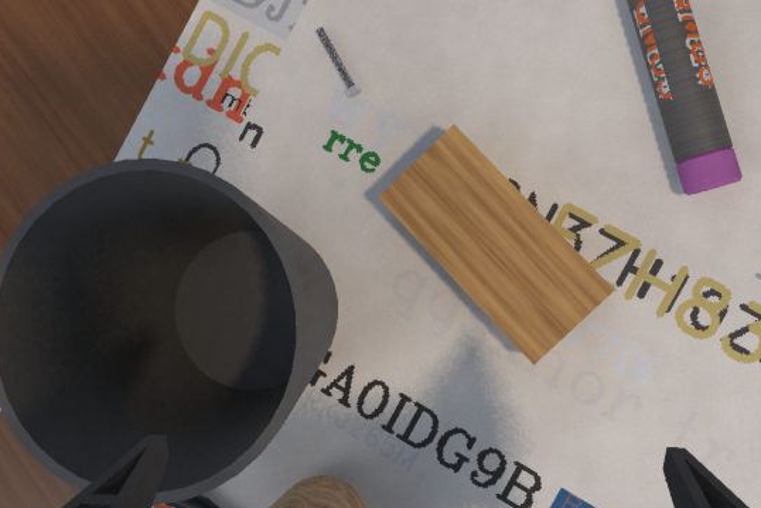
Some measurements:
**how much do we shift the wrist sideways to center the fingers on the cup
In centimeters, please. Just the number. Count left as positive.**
+9.2

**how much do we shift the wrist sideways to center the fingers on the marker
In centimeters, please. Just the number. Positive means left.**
-7.8

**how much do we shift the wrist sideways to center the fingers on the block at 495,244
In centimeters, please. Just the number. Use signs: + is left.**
-2.2

